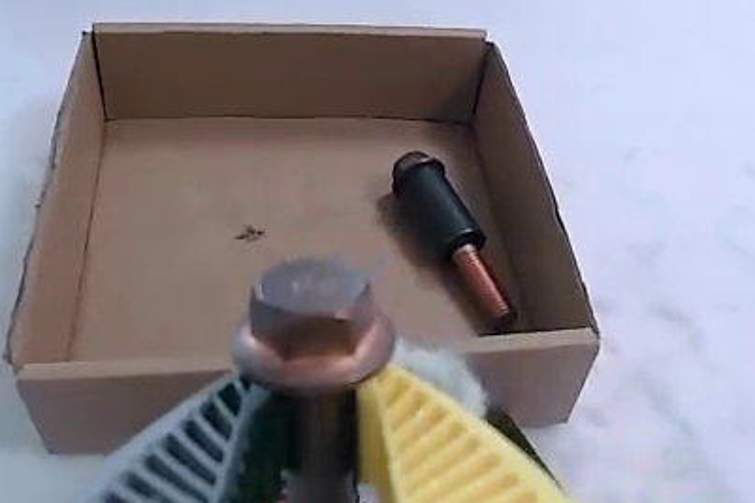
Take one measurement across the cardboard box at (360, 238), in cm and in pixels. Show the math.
Real size ≈ 16.4 cm
Opposite edges: (32, 238), (567, 238)
Size in the image = 567 − 32 = 535 px
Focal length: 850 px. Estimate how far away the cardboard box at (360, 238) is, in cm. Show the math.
Distance = focal length × real size ÷ size in the image = 850 × 16.4 ÷ 535 = 26.1 cm
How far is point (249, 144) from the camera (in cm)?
34.9
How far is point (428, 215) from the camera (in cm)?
30.1
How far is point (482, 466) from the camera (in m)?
0.101
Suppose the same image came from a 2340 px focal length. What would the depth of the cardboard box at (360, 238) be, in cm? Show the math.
Distance = focal length × real size ÷ size in the image = 2340 × 16.4 ÷ 535 = 71.7 cm
